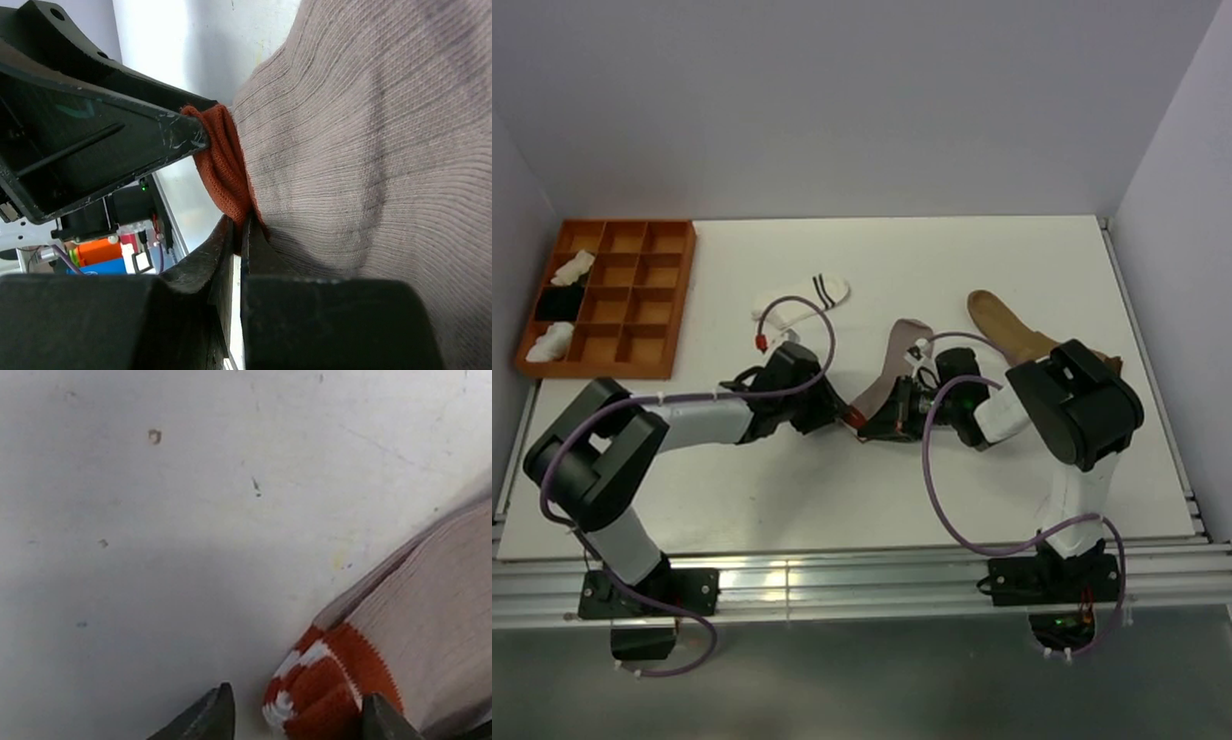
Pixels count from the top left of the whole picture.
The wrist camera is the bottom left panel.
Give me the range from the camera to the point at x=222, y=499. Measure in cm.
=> 13.5 centimetres
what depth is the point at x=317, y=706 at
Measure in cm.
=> 14.9 centimetres
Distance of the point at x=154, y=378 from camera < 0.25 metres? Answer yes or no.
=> yes
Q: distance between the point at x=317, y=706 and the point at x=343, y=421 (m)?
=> 0.069 metres
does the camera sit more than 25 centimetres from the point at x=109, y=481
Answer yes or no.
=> no
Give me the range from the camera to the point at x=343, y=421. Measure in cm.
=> 14.5 centimetres
